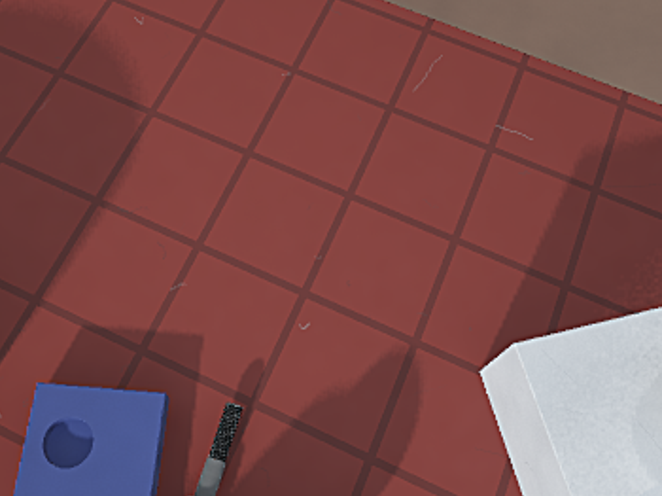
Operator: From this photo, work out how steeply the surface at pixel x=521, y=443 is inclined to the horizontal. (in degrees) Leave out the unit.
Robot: 90
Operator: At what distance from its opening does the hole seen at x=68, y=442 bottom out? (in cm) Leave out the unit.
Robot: 0.6
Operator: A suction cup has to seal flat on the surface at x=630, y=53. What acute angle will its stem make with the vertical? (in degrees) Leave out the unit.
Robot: 90
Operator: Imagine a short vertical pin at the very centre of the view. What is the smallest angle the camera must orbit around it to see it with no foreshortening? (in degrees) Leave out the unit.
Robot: 69
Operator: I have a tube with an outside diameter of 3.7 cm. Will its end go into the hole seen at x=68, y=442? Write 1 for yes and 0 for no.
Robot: 0
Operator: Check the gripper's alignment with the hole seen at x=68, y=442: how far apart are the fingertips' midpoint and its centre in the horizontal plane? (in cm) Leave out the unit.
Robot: 9.8
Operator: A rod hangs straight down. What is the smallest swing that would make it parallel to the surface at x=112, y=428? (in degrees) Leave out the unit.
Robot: 90
